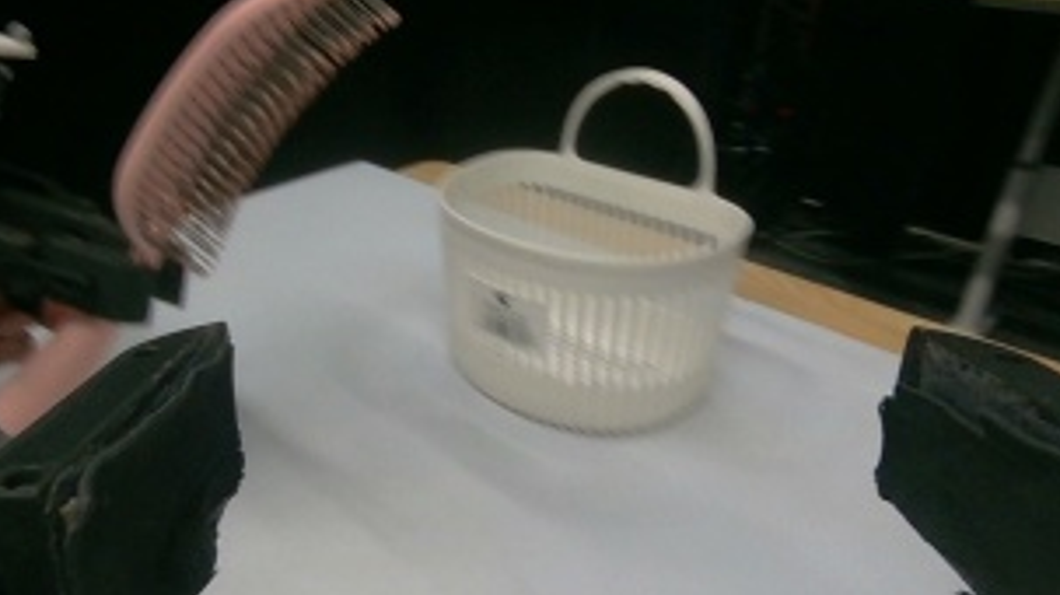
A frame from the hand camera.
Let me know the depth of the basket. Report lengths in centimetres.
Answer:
approx. 34.1 cm
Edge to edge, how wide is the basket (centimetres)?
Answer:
approx. 13.9 cm
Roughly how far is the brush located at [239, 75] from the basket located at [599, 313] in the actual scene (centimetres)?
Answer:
approx. 17.9 cm
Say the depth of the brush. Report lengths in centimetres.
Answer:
approx. 24.7 cm
